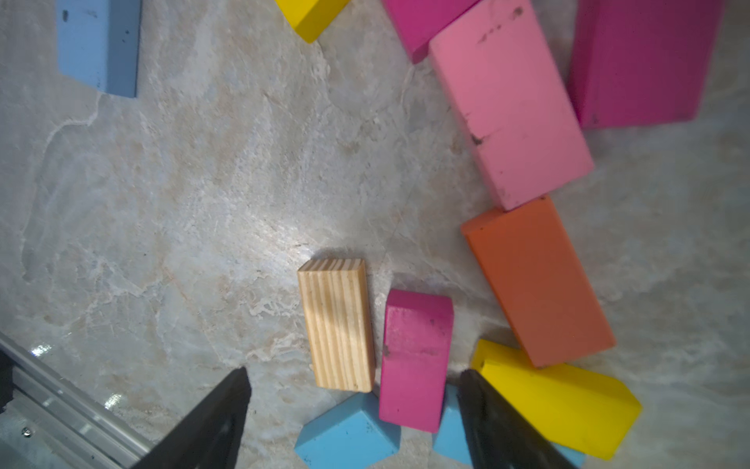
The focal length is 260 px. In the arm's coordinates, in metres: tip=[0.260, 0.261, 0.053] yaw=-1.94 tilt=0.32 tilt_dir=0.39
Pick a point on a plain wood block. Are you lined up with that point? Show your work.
Plain wood block: pixel (336, 325)
Going straight down, the gripper lands at: (377, 324)
Error right in the image ≈ -0.018 m
Error up in the image ≈ 0.003 m
Image right, in the arm's axes = (cos(yaw), sin(yaw)) = (cos(-1.94), sin(-1.94)) = (-0.361, -0.933)
Image up, in the arm's axes = (-sin(yaw), cos(yaw)) = (0.933, -0.361)
Move = error right × image right + error up × image up = -0.018 × (-0.361, -0.933) + 0.003 × (0.933, -0.361) = (0.009, 0.016) m
Target = tip + move = (0.260, 0.261) + (0.009, 0.016) = (0.269, 0.277) m
Length of the move = √(0.009² + 0.016²) = 0.018 m
Lined up (within 0.02 m)? 0.018 < 0.02, so yes
